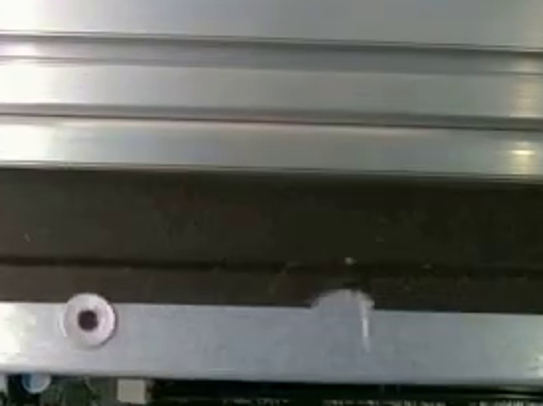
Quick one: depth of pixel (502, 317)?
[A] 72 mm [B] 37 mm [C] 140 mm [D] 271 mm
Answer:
A
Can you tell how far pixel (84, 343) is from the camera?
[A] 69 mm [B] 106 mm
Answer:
A
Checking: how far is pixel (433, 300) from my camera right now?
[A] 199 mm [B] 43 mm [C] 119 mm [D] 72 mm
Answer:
D
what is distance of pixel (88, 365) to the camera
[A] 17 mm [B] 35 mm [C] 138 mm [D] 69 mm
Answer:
D
